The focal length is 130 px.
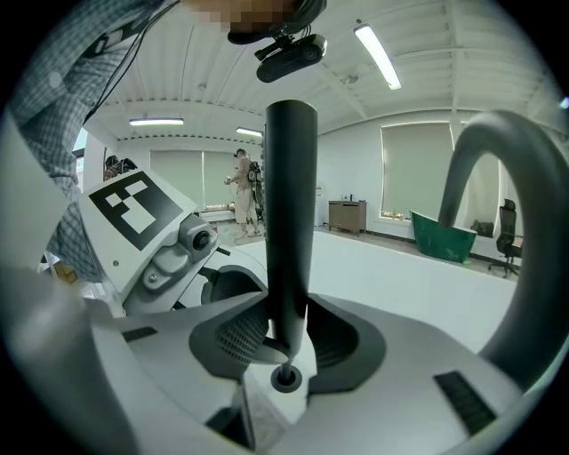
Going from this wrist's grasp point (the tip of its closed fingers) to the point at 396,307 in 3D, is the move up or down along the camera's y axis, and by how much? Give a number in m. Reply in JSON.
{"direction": "down", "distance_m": 0.200}

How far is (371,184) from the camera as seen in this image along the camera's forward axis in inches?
112.20

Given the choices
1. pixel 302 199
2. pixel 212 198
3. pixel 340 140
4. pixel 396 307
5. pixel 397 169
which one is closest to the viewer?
pixel 302 199

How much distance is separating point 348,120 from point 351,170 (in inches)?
50.29

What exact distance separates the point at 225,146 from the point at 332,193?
3896mm

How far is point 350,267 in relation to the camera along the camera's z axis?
1.776ft

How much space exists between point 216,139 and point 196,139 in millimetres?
682

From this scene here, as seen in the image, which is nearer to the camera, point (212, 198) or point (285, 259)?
point (285, 259)

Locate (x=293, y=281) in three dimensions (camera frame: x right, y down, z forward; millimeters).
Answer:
(4, 34, 76)

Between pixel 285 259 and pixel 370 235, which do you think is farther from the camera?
pixel 370 235

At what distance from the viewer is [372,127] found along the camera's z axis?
97.09 inches

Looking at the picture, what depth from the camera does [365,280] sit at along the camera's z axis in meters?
0.449

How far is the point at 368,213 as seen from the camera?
2994mm

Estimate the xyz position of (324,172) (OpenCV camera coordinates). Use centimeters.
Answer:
(111.0, -153.3, 370.3)

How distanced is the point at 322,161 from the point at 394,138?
2.010 meters

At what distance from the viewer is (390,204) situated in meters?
2.630

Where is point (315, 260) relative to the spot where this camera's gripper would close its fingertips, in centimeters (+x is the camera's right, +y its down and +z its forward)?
(14.4, 11.8, 50.8)

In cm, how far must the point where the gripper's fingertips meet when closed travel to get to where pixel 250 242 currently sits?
263.4

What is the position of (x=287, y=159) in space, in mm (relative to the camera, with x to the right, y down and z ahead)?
(1, -35, 68)

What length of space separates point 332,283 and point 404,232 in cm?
309.7

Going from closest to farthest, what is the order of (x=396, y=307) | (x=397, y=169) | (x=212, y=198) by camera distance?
(x=396, y=307) < (x=397, y=169) < (x=212, y=198)

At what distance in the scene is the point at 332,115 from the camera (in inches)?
104.87

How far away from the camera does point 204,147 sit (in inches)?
142.81

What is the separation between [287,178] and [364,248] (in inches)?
28.74

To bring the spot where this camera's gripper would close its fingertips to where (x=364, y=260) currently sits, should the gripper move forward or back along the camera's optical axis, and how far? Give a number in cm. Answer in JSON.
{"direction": "forward", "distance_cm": 45.8}

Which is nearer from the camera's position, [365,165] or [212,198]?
[365,165]

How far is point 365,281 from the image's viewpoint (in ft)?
1.458
